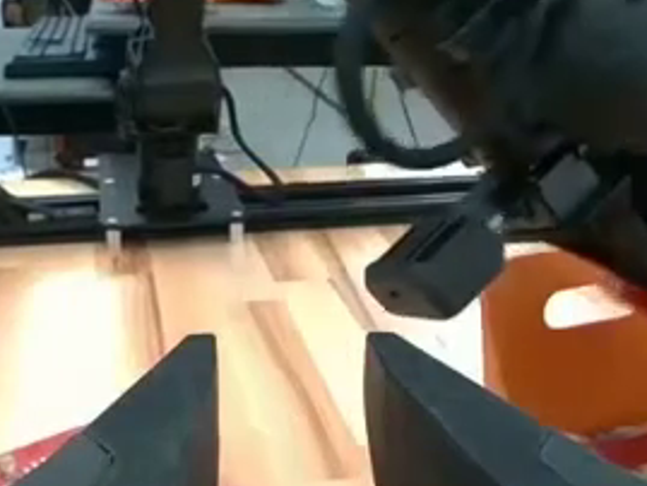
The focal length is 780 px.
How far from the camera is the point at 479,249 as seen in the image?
0.271 metres

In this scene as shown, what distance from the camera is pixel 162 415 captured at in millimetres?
78

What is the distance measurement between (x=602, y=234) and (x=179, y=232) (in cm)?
44.0

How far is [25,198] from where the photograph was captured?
2.262ft

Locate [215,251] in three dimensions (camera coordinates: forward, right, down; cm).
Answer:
(66.0, -9.4, 0.7)

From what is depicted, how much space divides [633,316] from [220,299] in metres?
0.295

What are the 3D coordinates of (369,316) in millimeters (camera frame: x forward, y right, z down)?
(569, 31, 53)

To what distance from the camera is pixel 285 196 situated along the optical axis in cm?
73.9

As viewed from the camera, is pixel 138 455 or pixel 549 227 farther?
pixel 549 227

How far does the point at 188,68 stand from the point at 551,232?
1.311 feet

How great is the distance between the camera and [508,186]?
11.31 inches

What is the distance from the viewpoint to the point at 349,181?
795mm

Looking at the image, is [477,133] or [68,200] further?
[68,200]

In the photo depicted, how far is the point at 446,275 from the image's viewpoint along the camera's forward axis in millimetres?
264

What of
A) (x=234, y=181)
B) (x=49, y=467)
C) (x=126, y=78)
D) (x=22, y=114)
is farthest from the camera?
(x=22, y=114)

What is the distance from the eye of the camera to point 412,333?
54.9 cm

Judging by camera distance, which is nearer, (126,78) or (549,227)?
(549,227)

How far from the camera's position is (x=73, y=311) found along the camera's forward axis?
21.51 inches

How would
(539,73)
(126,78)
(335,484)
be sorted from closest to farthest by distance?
1. (539,73)
2. (335,484)
3. (126,78)

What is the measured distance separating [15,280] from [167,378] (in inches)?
21.43

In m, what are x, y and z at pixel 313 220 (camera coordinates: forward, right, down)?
(0.716, -0.011, -0.021)

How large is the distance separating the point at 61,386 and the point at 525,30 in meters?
0.337

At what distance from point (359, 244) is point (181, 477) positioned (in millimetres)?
628
